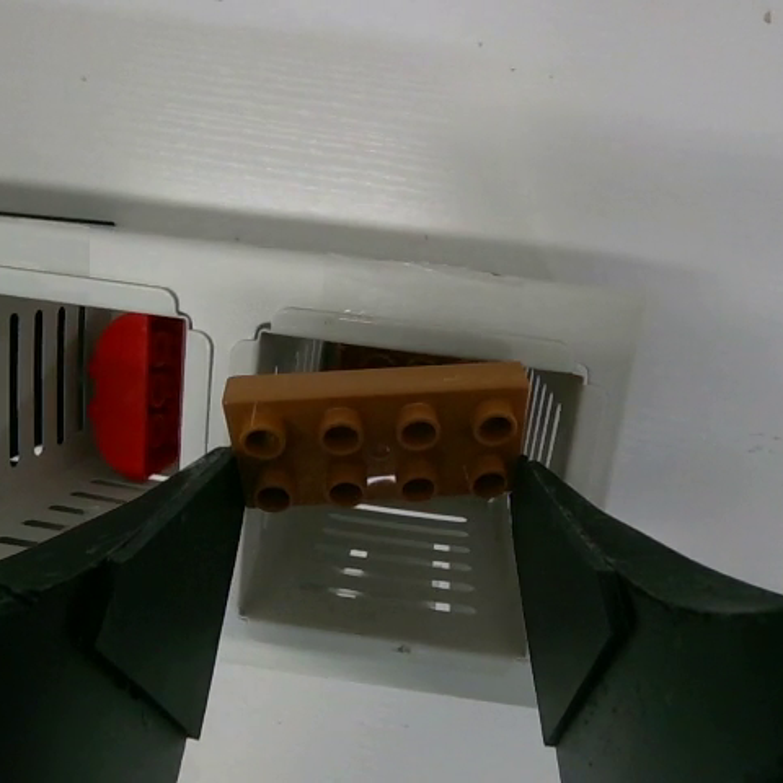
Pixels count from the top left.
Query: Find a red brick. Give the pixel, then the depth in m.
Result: x=139, y=392, 0.22m
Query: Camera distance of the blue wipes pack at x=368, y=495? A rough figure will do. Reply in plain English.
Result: I don't see the blue wipes pack anywhere in the frame.
